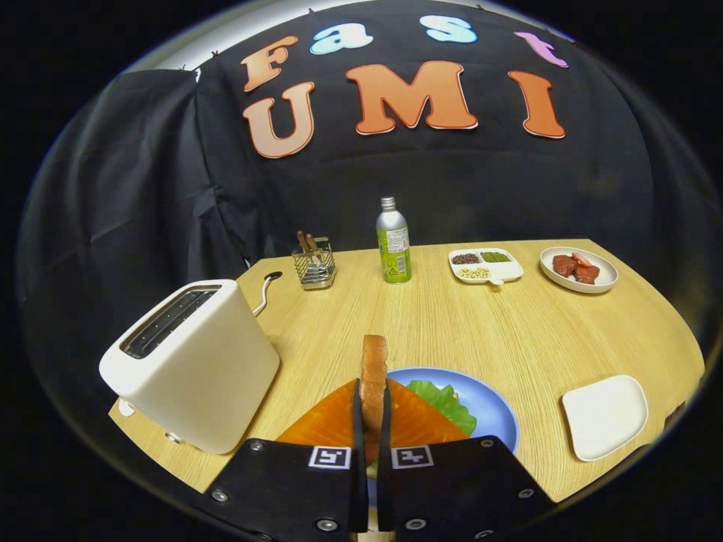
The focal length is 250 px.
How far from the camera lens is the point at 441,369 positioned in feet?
0.843

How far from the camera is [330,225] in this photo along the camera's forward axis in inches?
33.75

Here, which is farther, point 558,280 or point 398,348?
point 558,280

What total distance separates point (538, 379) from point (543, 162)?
0.705 metres

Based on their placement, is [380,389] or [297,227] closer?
[380,389]

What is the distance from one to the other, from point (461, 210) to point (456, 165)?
16.0cm

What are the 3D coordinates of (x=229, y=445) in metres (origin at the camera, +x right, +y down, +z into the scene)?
(-0.152, 0.218, 0.174)

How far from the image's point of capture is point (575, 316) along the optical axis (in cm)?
30.9

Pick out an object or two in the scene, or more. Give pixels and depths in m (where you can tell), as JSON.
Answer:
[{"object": "divided dish", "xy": [484, 265], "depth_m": 0.517}, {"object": "white tray", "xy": [605, 415]}, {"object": "leafy greens", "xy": [445, 403]}, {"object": "wire holder", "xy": [313, 265]}, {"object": "wooden table", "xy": [486, 331], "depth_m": 0.342}, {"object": "green bottle", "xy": [394, 242], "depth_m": 0.492}]

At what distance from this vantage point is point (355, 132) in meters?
0.651

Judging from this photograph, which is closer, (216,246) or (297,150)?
(297,150)

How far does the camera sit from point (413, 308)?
43.9 centimetres

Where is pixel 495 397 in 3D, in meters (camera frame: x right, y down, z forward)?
(0.143, 0.156, 0.203)

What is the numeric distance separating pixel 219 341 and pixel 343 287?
36.0 centimetres

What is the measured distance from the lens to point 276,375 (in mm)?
318

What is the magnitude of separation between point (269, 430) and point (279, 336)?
0.213 metres

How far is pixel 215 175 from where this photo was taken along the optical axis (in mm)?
814

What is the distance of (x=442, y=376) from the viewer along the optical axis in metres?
0.256
